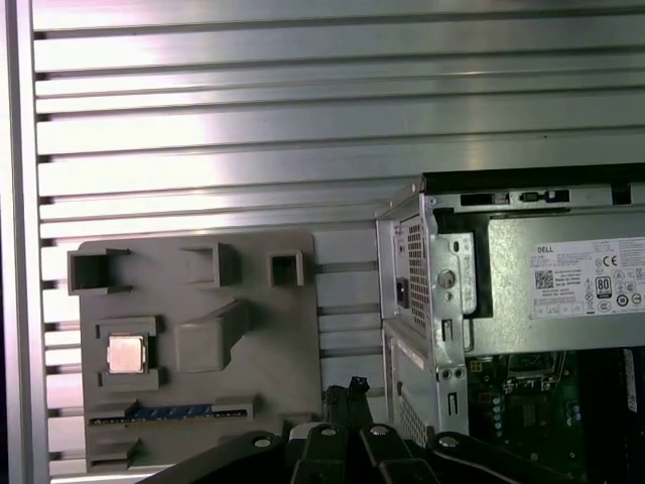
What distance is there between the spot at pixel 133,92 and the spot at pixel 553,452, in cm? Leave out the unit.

52.0

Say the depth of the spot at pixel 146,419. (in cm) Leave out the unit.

34.1

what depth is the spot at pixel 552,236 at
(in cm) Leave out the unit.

22.4

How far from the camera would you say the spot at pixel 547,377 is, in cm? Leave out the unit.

36.0

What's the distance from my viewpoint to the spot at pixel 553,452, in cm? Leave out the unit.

36.1

